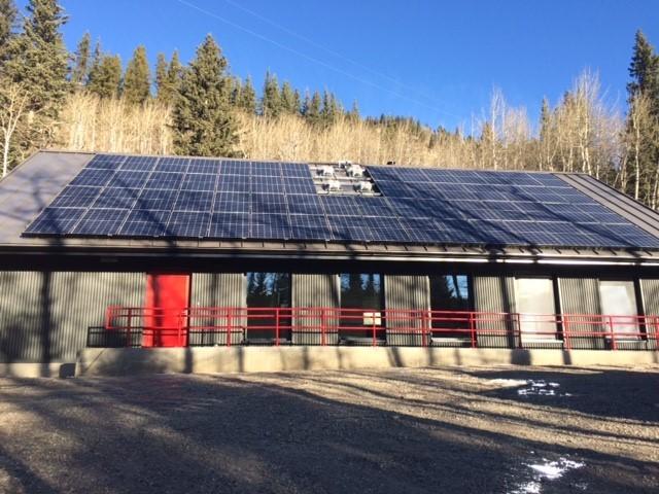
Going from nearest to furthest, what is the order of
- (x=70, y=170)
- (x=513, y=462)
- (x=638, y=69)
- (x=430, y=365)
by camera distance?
1. (x=513, y=462)
2. (x=430, y=365)
3. (x=70, y=170)
4. (x=638, y=69)

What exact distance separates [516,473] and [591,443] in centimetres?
172

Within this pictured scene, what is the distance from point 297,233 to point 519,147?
40267 millimetres

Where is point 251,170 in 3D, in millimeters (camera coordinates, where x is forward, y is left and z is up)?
(18641, 2729, 2693)

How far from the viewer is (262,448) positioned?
605 cm

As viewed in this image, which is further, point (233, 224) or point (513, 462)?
point (233, 224)

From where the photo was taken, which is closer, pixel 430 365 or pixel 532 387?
pixel 532 387

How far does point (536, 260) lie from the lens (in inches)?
563

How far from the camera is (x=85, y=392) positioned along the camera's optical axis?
30.8 ft

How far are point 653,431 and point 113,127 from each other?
53.8 metres

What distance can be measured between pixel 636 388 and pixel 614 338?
5506mm

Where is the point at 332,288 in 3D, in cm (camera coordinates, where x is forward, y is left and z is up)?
(1438, -7, -113)

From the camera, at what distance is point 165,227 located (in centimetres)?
1330

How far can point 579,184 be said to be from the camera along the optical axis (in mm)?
20094

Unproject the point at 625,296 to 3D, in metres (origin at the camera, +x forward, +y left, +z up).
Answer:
(15.75, -8.78, -1.48)

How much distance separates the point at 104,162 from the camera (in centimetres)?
1788

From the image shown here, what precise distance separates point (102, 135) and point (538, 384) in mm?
51710

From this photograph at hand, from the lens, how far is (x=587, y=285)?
50.6 ft

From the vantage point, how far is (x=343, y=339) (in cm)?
1422

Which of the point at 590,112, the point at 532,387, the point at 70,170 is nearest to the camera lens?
the point at 532,387

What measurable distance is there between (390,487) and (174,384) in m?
6.49

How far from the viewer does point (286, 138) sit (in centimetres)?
5722

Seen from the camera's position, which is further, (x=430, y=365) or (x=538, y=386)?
(x=430, y=365)
